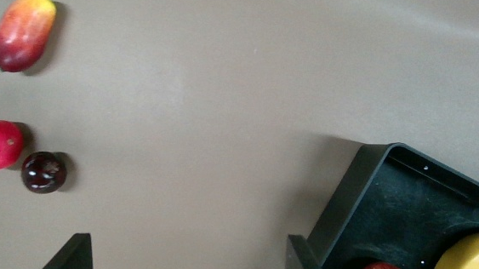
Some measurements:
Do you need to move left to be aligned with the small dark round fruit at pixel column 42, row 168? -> yes
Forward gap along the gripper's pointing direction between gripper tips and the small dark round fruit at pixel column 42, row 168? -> approximately 11 inches
